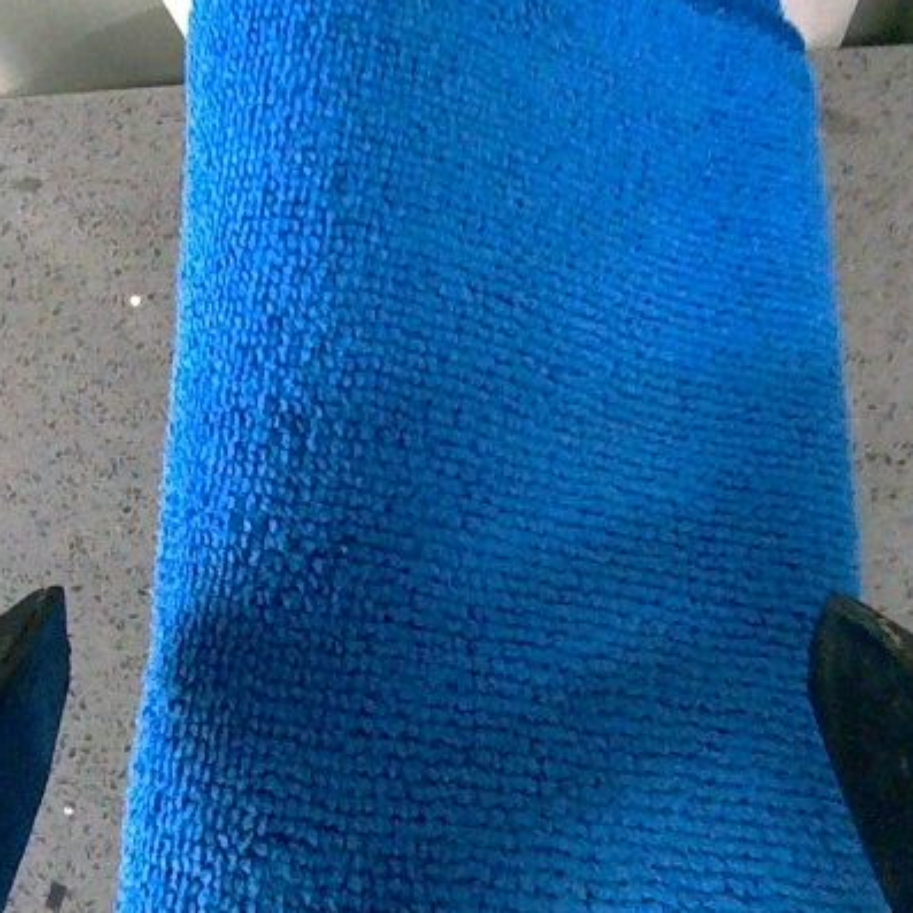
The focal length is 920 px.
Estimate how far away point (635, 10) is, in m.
0.137
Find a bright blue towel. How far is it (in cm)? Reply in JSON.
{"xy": [509, 502], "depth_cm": 11.0}
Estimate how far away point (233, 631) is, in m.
0.099
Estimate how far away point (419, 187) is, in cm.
11.6
